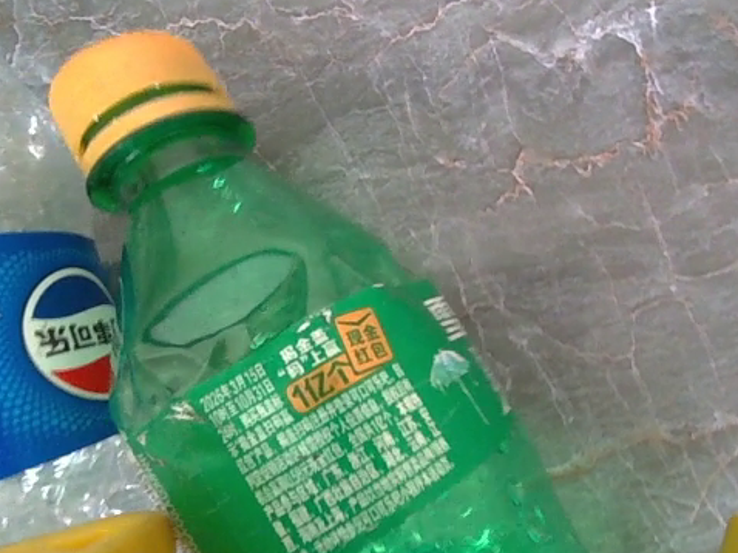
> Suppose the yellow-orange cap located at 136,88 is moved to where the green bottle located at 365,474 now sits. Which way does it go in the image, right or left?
right
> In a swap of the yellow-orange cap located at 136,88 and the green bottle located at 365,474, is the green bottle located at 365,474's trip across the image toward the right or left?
left
